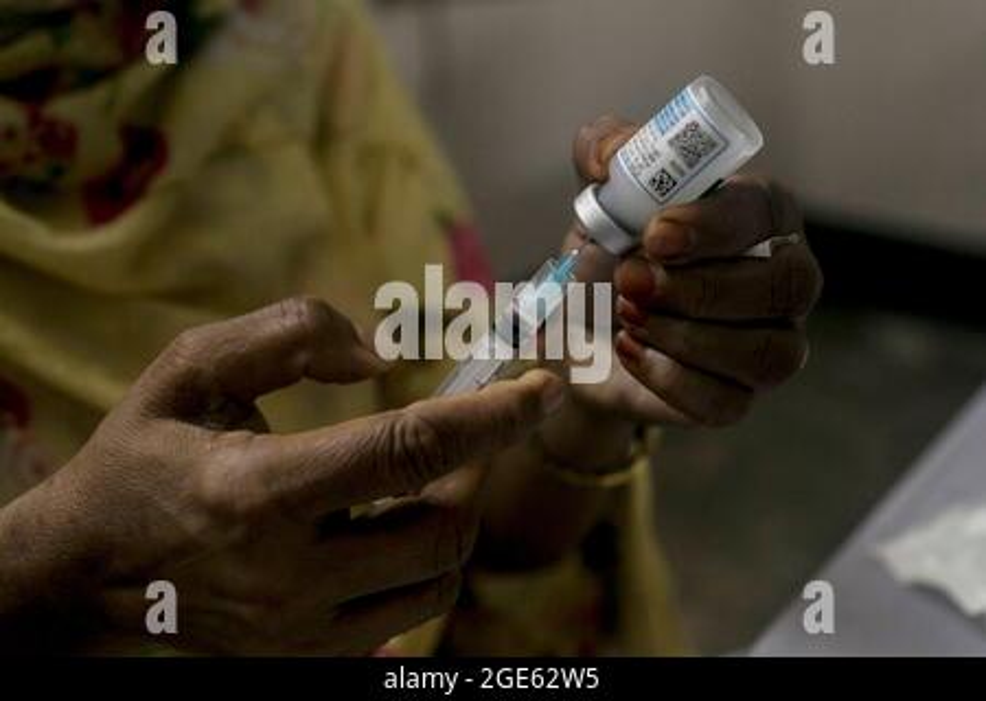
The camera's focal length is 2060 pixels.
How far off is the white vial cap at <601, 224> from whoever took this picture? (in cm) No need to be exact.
56 cm.

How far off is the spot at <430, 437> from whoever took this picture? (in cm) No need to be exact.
53 cm.

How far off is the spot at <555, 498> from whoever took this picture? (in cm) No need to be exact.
72 cm.

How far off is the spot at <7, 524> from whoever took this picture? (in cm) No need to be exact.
58 cm.

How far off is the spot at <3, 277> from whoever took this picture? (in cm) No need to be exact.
68 cm.

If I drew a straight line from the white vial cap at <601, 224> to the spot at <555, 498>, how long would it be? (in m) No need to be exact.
0.18 m.

